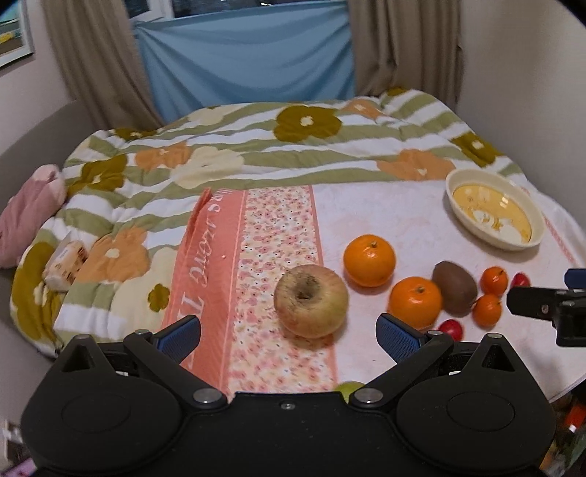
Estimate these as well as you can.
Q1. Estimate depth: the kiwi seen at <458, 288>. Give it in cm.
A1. 25.8 cm

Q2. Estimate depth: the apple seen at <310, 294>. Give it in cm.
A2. 24.6 cm

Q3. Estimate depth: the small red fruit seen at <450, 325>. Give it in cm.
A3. 23.8 cm

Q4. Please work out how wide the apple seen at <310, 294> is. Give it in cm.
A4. 7.0 cm

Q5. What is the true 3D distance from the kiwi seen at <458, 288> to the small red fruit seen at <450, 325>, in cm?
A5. 4.5 cm

